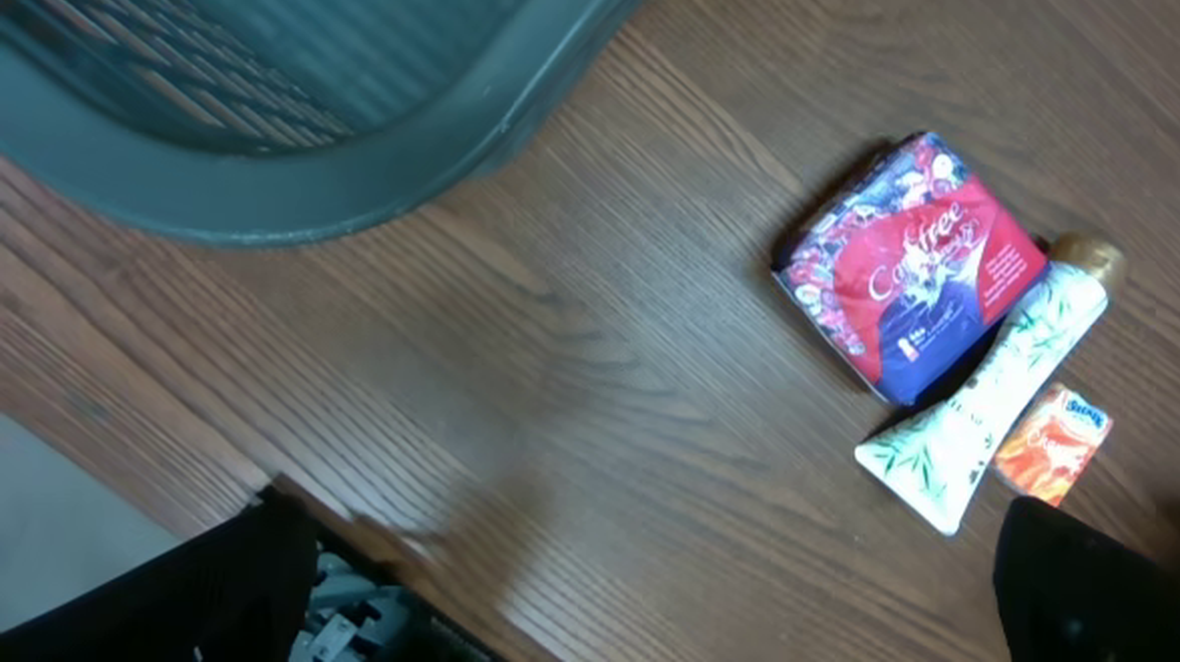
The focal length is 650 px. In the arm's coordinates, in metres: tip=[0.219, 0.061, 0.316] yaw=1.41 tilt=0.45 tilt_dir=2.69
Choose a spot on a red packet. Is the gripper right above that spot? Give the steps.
Red packet: at (1050, 448)
Where the gripper would land: (574, 343)
Error right in the picture ≈ 0.312 m
Error up in the picture ≈ -0.067 m
Picture right, in the arm's axes = (cos(yaw), sin(yaw)) = (cos(1.41), sin(1.41)) = (0.160, 0.987)
Picture up, in the arm's axes = (-sin(yaw), cos(yaw)) = (-0.987, 0.160)
Move = error right × picture right + error up × picture up = 0.312 × (0.160, 0.987) + (-0.067) × (-0.987, 0.160) = (0.116, 0.297) m
Target = tip + move = (0.219, 0.061) + (0.116, 0.297) = (0.335, 0.358) m
Distance to move = √(0.116² + 0.297²) = 0.319 m
Lined up (within 0.02 m)? 0.319 ≥ 0.02, so no
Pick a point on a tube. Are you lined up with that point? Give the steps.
Tube: at (930, 454)
Where the gripper would land: (574, 343)
Error right in the picture ≈ 0.219 m
Error up in the picture ≈ -0.066 m
Picture right, in the arm's axes = (cos(yaw), sin(yaw)) = (cos(1.41), sin(1.41)) = (0.160, 0.987)
Picture up, in the arm's axes = (-sin(yaw), cos(yaw)) = (-0.987, 0.160)
Move = error right × picture right + error up × picture up = 0.219 × (0.160, 0.987) + (-0.066) × (-0.987, 0.160) = (0.100, 0.206) m
Target = tip + move = (0.219, 0.061) + (0.100, 0.206) = (0.319, 0.267) m
Distance to move = √(0.100² + 0.206²) = 0.229 m
Lined up (within 0.02 m)? 0.229 ≥ 0.02, so no
